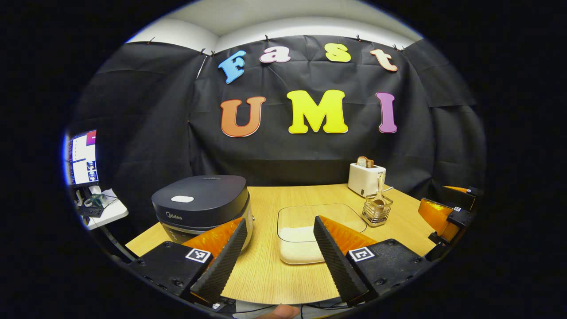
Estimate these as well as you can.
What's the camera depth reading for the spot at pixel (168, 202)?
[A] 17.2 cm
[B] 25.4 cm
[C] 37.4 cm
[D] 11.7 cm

A

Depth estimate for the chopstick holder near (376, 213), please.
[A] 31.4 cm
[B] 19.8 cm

A

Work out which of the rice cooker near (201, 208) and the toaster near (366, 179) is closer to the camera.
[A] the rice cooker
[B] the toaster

A

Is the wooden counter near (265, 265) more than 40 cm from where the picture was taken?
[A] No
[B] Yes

A

